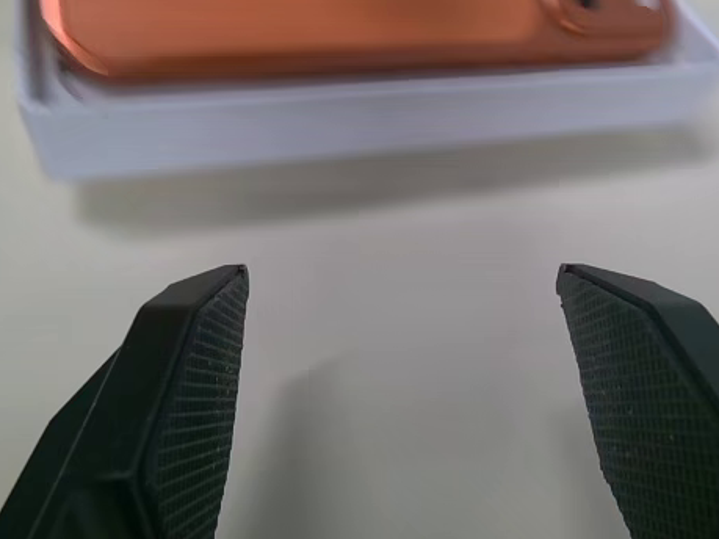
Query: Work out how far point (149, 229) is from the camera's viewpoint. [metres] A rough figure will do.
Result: That's 0.14 metres.
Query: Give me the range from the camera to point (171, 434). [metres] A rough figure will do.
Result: Around 0.06 metres.
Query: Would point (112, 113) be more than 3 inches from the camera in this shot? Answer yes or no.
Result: yes
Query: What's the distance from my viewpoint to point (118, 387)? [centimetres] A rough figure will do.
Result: It's roughly 7 centimetres from the lens.
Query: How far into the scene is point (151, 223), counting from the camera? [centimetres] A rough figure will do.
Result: Close to 14 centimetres.
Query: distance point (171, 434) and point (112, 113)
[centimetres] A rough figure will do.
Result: It's about 8 centimetres.
